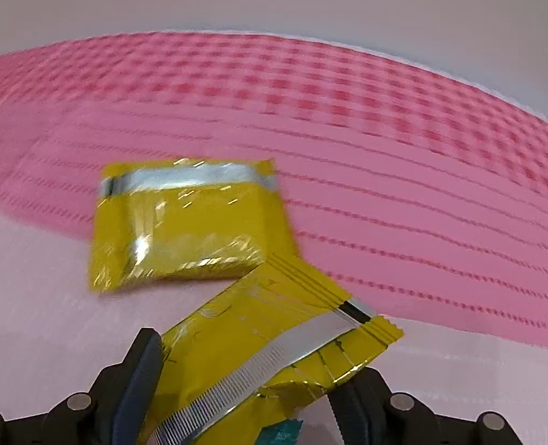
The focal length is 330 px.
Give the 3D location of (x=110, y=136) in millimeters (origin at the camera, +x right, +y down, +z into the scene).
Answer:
(-118, -65, 218)

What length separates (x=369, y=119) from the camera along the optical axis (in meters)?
0.24

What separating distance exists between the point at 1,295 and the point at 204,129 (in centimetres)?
17.0

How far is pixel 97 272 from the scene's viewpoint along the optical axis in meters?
0.14

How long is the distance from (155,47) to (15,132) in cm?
17.5

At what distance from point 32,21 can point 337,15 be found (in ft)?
1.43

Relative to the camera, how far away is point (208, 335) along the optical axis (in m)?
0.10

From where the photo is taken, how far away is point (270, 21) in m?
0.33

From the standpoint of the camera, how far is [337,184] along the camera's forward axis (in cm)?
19.7

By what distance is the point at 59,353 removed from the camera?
12.4 cm

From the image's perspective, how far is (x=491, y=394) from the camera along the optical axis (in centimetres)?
12.3

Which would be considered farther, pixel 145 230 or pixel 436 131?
pixel 436 131

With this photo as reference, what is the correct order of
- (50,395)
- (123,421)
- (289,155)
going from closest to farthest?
(123,421), (50,395), (289,155)

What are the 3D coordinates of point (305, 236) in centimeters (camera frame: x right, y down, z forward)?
(1.6, 0.7, 17.3)

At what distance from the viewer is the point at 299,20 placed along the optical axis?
1.061 feet

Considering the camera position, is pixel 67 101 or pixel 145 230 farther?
pixel 67 101

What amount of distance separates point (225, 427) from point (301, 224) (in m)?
0.12

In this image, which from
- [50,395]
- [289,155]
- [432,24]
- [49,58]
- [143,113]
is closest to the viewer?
[50,395]

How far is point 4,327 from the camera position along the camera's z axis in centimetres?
12.7

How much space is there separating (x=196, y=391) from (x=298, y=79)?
26.0 cm

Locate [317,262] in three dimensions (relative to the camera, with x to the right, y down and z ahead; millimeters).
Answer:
(22, 19, 163)

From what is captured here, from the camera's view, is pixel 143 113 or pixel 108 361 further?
pixel 143 113

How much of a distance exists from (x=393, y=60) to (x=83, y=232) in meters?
0.34
